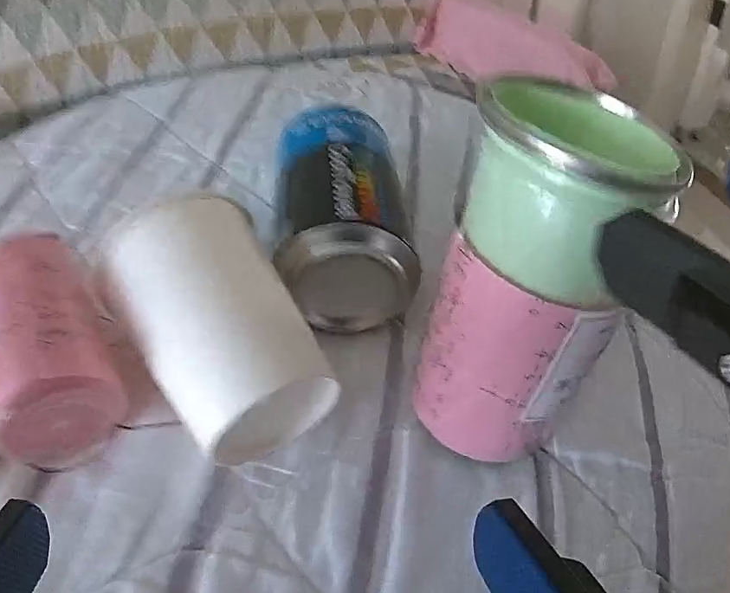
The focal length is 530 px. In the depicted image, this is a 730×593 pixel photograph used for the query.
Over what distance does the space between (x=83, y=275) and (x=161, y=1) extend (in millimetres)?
1203

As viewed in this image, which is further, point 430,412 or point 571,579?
point 430,412

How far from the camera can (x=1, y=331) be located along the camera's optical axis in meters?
0.151

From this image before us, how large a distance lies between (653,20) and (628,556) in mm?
2657

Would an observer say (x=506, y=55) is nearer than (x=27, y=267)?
No

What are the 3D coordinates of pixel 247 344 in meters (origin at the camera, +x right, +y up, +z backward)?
(-0.037, -0.015, -0.165)

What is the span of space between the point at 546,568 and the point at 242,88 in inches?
16.65

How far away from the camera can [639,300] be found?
9.3 cm

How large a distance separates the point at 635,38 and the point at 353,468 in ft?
8.944

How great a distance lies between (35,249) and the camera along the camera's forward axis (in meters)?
0.172

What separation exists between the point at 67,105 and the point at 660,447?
1294mm

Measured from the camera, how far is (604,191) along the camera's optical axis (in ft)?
0.402

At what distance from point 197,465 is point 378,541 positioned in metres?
0.073

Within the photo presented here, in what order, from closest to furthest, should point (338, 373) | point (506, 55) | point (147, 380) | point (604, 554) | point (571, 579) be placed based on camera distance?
point (571, 579), point (604, 554), point (147, 380), point (338, 373), point (506, 55)

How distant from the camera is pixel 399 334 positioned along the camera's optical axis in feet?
0.809

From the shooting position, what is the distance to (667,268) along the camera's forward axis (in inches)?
3.33

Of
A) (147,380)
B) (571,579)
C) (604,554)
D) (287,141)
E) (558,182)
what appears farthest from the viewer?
(287,141)

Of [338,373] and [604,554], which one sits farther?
[338,373]

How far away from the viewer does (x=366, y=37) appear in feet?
4.651

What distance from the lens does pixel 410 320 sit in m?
0.253

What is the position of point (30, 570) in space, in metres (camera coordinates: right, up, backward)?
(-0.065, -0.055, -0.081)

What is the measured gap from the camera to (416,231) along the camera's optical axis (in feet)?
0.987

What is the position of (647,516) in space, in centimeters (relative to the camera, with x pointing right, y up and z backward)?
(12.4, -8.6, -19.0)
